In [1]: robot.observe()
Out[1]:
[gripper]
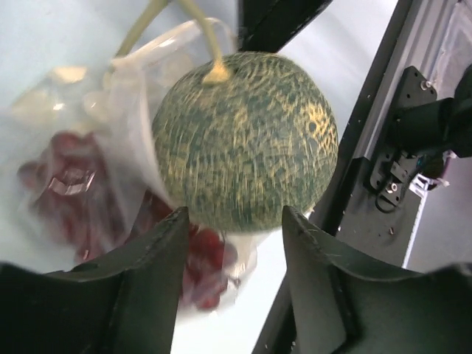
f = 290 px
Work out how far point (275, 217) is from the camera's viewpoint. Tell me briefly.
From the viewpoint of this photo, point (275, 217) is 0.153m away.
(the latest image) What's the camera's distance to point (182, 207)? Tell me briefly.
The picture puts point (182, 207) at a depth of 0.152m.
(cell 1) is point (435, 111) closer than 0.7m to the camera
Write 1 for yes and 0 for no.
1
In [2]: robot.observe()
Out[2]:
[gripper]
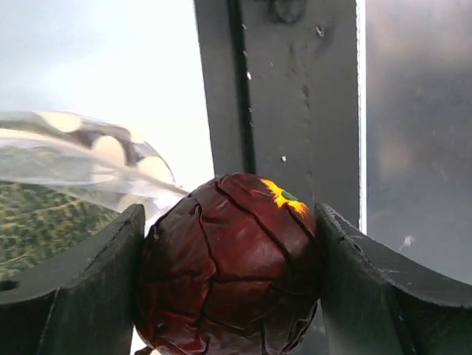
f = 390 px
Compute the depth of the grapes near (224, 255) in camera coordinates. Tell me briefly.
The grapes near (224, 255) sit 0.107m from the camera.
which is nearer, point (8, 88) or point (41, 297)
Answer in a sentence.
Of the two, point (8, 88) and point (41, 297), the one nearest the camera is point (41, 297).
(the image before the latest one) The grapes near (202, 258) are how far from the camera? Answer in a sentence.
The z-distance from the camera to the grapes near (202, 258) is 0.201m.
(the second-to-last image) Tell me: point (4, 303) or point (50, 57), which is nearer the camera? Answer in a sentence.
Between point (4, 303) and point (50, 57), the one more in the foreground is point (4, 303).
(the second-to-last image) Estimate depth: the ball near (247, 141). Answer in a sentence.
In camera coordinates, the ball near (247, 141) has a depth of 0.142m.
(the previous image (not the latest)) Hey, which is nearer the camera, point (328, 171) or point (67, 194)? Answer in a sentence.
Of point (328, 171) and point (67, 194), the shallower in depth is point (328, 171).
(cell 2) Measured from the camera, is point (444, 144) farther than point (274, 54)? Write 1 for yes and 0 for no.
1
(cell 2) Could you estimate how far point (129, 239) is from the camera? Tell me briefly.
Point (129, 239) appears at a camera distance of 0.115m.
